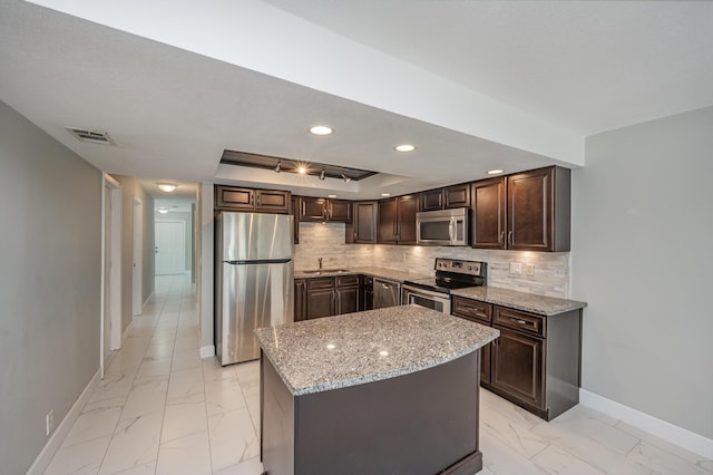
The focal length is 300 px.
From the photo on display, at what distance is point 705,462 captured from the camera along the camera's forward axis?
2.06m

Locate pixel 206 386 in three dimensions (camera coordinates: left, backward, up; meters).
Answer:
(1.52, -3.08, -1.51)

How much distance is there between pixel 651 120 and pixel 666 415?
88.3 inches

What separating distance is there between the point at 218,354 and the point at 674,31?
4.46 meters

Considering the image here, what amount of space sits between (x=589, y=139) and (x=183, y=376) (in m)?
4.64

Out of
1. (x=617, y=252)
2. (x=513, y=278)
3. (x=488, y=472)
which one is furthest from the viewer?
(x=513, y=278)

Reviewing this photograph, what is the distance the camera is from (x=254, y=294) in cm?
364

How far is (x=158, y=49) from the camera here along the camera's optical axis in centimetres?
106

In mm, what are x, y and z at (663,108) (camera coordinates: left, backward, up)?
(-2171, -2150, 910)

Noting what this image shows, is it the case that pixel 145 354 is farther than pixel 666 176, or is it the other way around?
pixel 145 354

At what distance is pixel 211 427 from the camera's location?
2.41m

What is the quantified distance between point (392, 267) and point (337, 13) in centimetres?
423

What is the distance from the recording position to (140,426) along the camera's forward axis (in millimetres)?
2408

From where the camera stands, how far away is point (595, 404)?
2.68 metres

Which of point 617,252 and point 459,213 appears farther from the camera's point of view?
point 459,213

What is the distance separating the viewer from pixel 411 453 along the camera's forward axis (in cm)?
170

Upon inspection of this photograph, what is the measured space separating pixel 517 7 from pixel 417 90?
0.56 m

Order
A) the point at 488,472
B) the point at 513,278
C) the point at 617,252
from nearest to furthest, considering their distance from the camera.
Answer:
the point at 488,472, the point at 617,252, the point at 513,278

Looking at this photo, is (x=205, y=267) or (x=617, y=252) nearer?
(x=617, y=252)

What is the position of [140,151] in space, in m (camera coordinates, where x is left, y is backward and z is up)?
(1.66, -2.34, 0.67)

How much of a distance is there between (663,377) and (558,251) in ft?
3.76

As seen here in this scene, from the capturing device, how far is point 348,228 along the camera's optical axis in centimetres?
526

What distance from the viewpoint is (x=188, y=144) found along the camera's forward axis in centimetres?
216
